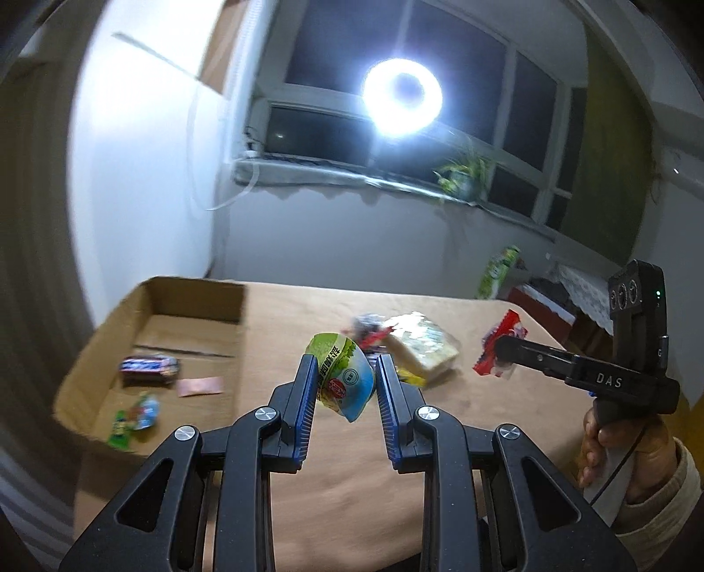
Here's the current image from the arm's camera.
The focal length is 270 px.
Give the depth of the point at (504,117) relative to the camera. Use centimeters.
About 145.4 centimeters
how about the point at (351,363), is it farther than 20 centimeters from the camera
No
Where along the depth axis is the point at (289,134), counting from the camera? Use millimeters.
About 1354 millimeters
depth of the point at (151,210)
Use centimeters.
About 33.3 centimeters
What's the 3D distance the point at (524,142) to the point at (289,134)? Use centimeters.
About 178.0 centimeters
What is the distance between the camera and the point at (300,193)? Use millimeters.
About 805 millimeters
